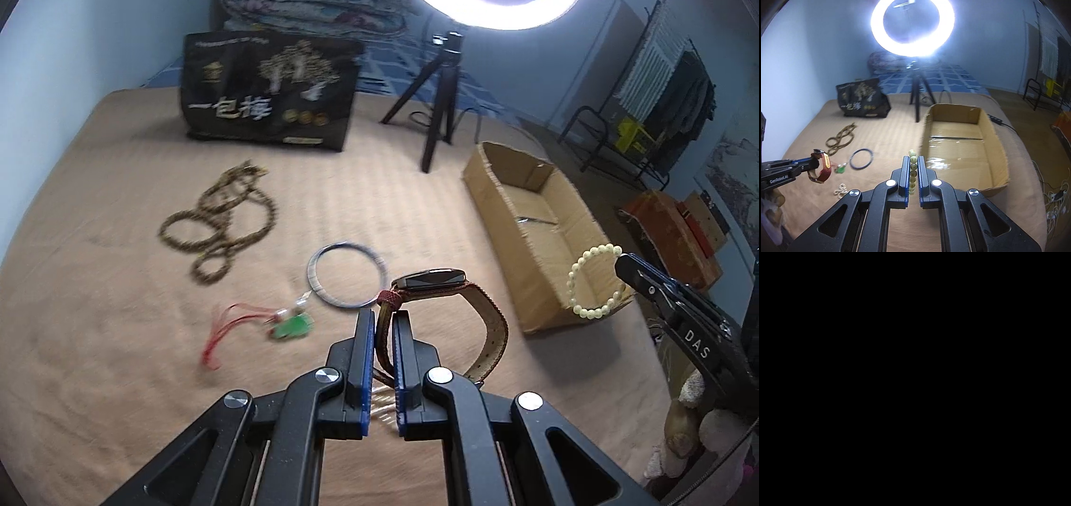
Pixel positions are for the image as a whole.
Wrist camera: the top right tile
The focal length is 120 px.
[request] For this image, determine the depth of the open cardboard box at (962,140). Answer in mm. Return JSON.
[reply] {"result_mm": 309}
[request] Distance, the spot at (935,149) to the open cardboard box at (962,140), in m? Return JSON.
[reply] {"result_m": 0.084}
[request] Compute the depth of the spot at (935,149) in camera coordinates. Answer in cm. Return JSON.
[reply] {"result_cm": 29.2}
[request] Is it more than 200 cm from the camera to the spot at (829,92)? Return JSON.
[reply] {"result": false}
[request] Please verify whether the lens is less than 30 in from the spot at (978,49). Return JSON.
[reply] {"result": false}
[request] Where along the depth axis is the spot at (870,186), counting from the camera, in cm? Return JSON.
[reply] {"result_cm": 23.2}
